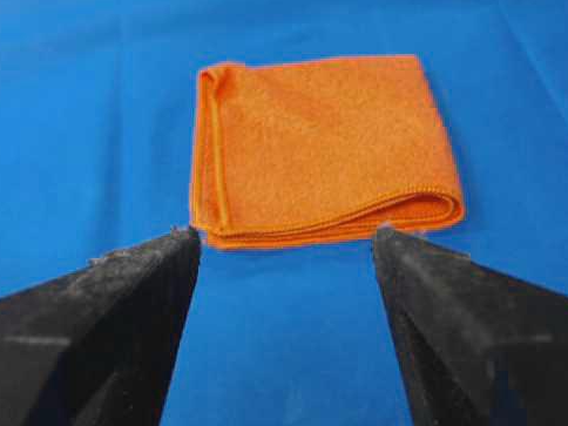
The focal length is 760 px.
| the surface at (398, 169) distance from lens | 16.6 inches |
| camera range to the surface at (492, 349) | 3.4 inches |
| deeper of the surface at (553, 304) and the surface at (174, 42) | the surface at (174, 42) |
